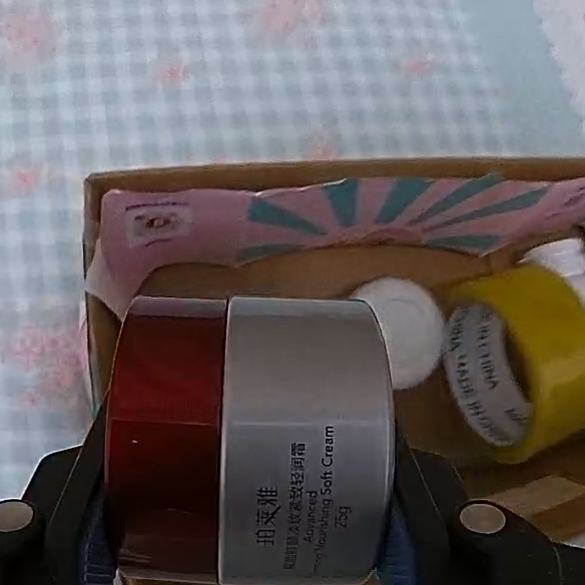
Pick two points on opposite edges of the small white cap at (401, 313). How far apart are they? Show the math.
Actual span: about 5.1 cm
Endpoints: (384, 277), (429, 374)
Apparent span = sqrt((429 - 384)^2 + (374 - 277)^2) = 107 px
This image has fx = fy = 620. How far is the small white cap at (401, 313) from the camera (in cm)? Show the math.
Depth = focal length * actual span / apparent span = 620 * 5.1 / 107 = 29.6 cm
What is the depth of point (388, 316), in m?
0.281
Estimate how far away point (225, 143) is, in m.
0.333
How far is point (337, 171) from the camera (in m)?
0.245
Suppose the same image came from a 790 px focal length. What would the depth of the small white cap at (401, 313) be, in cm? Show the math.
Depth = focal length * actual span / apparent span = 790 * 5.1 / 107 = 37.7 cm
